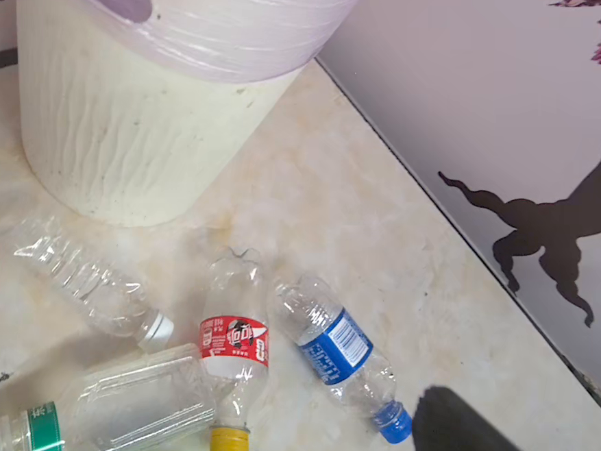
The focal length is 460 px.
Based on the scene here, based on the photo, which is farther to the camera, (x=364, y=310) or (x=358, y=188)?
(x=358, y=188)

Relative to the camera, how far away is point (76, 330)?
0.38 metres

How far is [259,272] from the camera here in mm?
448

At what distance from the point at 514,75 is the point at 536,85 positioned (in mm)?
27

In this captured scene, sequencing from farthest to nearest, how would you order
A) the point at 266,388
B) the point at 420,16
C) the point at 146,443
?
the point at 420,16, the point at 266,388, the point at 146,443

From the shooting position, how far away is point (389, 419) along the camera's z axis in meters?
0.47

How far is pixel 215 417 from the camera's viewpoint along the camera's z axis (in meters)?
0.38

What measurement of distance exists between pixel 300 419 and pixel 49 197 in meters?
0.31

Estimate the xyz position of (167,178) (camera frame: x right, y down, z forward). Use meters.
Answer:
(-0.112, -0.037, 0.375)

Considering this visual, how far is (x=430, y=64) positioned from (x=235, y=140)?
0.44 metres

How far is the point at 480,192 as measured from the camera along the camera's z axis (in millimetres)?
741

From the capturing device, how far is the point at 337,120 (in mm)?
693

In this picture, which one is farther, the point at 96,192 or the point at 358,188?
the point at 358,188

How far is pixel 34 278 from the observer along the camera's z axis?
377 millimetres

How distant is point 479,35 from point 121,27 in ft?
1.80

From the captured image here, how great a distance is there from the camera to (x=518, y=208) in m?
0.72

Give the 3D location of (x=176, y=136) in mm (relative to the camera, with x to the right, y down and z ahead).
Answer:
(-90, -61, 322)
